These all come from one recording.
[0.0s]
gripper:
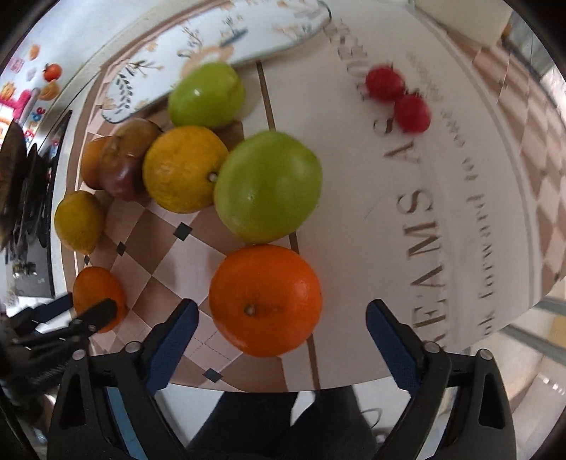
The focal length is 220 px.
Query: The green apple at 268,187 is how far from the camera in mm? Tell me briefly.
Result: About 85 millimeters.
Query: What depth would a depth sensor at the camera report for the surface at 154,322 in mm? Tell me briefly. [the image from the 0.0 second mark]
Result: That's 148 millimeters.
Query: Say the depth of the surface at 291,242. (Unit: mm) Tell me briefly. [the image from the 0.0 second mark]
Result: About 128 millimeters from the camera.
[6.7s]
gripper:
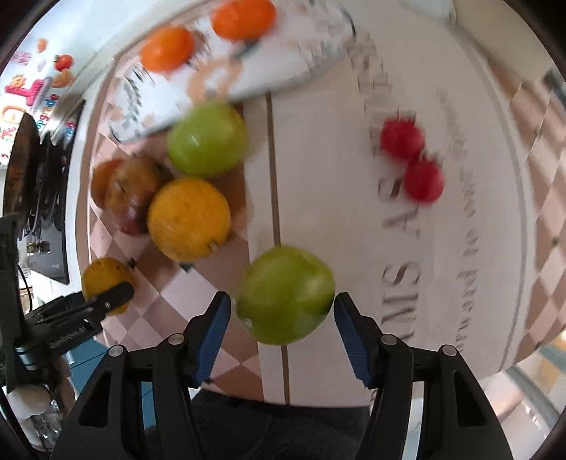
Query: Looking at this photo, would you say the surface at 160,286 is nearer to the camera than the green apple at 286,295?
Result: No
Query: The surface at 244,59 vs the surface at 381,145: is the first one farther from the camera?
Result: Yes
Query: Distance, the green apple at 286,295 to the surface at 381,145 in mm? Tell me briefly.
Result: It comes to 112 millimeters.
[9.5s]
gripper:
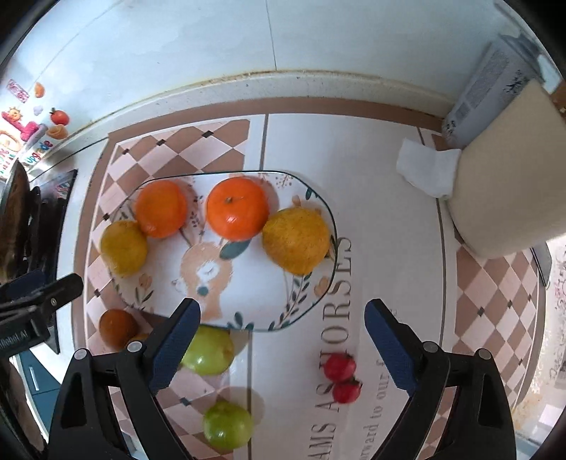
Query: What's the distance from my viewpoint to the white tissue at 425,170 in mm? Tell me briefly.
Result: I'd say 222 millimeters.
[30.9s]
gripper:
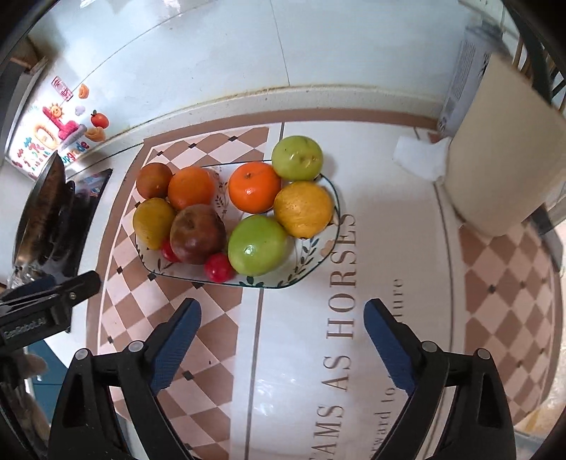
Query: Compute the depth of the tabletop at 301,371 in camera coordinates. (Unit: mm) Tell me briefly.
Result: About 198 millimeters.
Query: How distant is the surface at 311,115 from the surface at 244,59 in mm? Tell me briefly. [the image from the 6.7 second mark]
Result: ~91 millimeters
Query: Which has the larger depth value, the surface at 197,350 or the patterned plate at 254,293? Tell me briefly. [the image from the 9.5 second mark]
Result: The patterned plate at 254,293 is deeper.
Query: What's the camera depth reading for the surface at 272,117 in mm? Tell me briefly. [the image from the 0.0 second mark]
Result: That's 134 millimeters.
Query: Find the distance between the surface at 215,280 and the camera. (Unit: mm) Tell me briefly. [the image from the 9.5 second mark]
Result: Looks like 220 millimeters.
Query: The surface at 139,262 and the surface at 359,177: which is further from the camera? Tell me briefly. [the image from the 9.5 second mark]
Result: Farther: the surface at 359,177
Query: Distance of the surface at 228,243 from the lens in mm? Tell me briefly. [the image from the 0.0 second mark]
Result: About 136 millimeters.
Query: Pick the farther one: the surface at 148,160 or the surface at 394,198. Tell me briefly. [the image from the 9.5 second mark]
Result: The surface at 148,160 is further away.
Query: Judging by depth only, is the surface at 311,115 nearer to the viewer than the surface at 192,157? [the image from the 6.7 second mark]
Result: No
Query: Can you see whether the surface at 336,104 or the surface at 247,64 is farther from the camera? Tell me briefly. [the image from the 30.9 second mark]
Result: The surface at 336,104 is further away.
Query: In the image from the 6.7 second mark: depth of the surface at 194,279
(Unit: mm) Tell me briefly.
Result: It's 175 millimeters away.
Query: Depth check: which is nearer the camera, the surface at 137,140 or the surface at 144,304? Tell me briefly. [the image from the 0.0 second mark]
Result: The surface at 137,140 is nearer.
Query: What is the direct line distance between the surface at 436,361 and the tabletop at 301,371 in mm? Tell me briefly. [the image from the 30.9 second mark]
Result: Looks like 172 millimeters.
